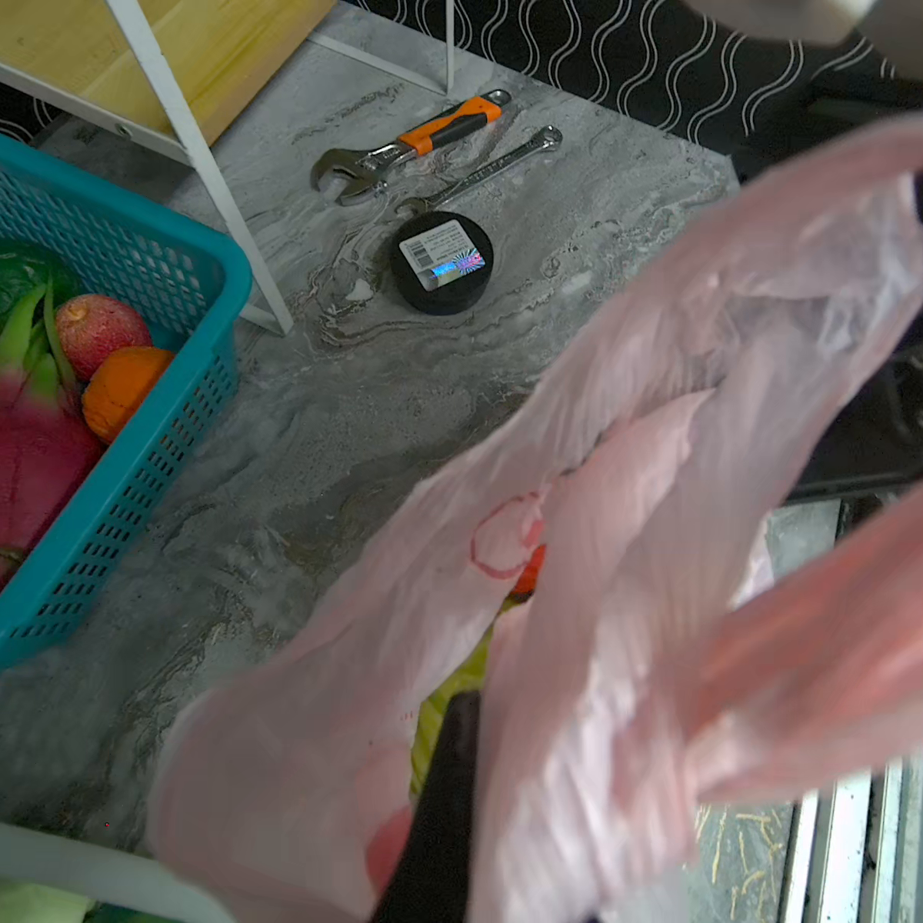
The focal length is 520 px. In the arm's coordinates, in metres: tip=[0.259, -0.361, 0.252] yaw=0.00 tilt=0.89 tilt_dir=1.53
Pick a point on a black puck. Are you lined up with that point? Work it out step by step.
Black puck: at (441, 262)
Going straight down, the gripper lands at: (464, 695)
Gap right in the picture ≈ -0.023 m
Gap up in the picture ≈ 0.287 m
Picture right, in the arm's axes = (cos(yaw), sin(yaw)) = (cos(0.00), sin(0.00)) = (1.000, 0.000)
Picture up, in the arm's axes = (-sin(yaw), cos(yaw)) = (0.000, 1.000)
Move = gap right × picture right + gap up × picture up = -0.023 × (1.000, 0.000) + 0.287 × (0.000, 1.000) = (-0.023, 0.287) m
New position = tip + move = (0.259, -0.361) + (-0.023, 0.287) = (0.236, -0.074) m
Length of the move = √((-0.023)² + 0.287²) = 0.288 m
Lined up (within 0.02 m)? 0.288 ≥ 0.02, so no
